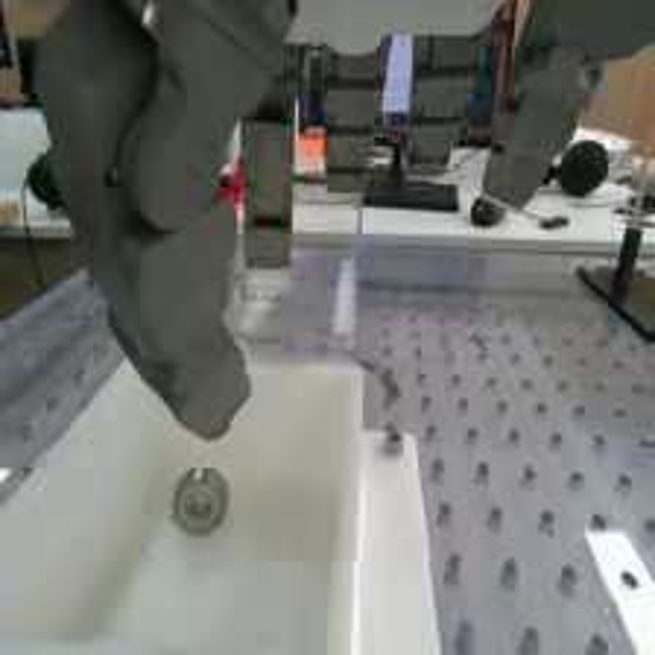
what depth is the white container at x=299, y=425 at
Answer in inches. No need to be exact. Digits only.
7
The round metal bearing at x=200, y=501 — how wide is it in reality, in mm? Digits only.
24
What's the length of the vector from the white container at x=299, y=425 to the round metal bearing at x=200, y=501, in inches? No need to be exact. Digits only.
2
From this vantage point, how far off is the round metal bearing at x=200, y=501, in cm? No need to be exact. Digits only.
19
